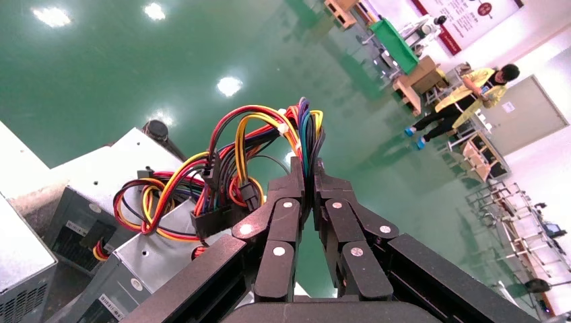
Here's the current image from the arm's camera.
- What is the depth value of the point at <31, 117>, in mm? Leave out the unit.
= 1170
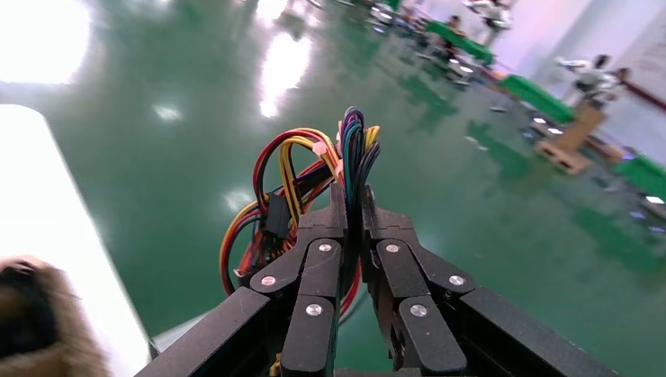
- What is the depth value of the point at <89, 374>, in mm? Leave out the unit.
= 364
